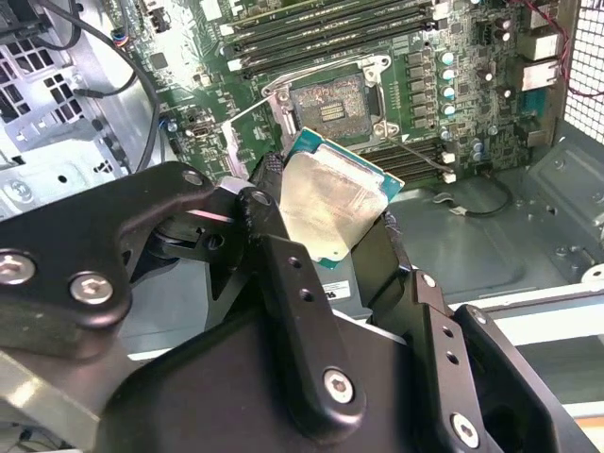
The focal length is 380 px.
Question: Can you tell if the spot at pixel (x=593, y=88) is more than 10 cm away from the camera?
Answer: Yes

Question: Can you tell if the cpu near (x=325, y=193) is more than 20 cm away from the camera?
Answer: No

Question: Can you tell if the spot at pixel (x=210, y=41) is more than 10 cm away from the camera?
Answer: Yes

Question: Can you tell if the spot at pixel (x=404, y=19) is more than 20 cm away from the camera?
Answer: Yes

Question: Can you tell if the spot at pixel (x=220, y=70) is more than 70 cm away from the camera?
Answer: No

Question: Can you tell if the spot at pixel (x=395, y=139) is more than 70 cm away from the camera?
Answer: No

